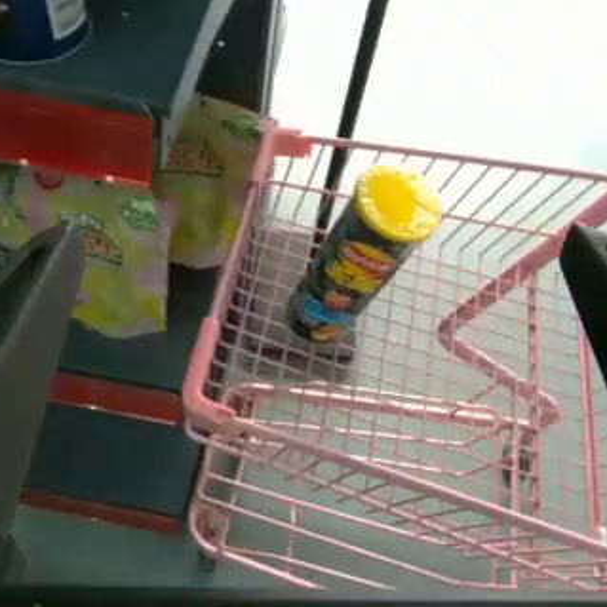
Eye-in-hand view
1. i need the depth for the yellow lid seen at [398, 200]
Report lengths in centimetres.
about 47.8 centimetres
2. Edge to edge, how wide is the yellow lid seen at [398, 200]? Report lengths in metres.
about 0.069 metres
